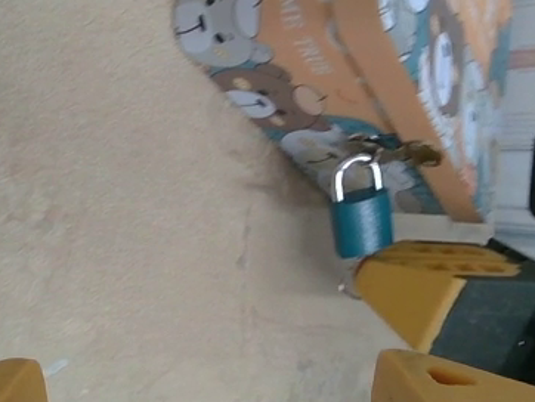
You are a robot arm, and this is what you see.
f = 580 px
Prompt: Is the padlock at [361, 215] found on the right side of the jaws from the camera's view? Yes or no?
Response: yes

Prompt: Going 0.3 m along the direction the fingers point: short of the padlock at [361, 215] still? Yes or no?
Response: no

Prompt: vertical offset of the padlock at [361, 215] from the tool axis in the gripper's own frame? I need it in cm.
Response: down 4 cm

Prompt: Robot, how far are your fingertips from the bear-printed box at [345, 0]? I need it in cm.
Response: around 11 cm

